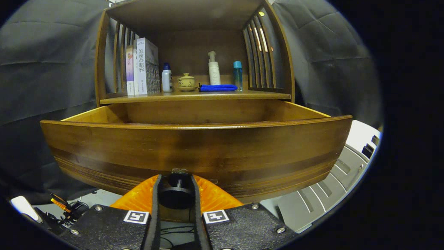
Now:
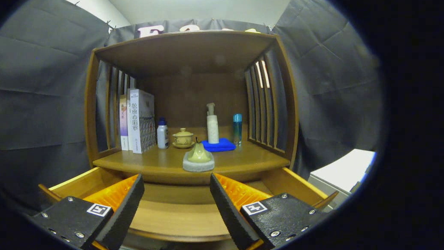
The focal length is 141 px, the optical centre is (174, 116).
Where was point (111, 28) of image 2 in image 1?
[111, 3]
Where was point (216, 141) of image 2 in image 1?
[217, 83]
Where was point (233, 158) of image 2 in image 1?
[235, 93]
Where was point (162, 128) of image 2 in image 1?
[167, 72]
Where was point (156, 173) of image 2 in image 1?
[161, 99]
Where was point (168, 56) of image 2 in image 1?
[171, 11]
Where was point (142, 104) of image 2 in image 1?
[148, 51]
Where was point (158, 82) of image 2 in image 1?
[162, 38]
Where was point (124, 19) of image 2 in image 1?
out of view
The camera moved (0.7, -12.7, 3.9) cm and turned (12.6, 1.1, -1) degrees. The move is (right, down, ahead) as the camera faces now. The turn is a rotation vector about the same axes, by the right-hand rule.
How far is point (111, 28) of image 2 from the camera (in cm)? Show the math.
Match in image 1: (111, 3)
Lens distortion: too large to triangulate
Depth by eye ≈ 116.5 cm
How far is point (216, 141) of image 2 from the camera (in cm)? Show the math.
Match in image 1: (217, 83)
Lens distortion: too large to triangulate
Depth by eye ≈ 53.1 cm
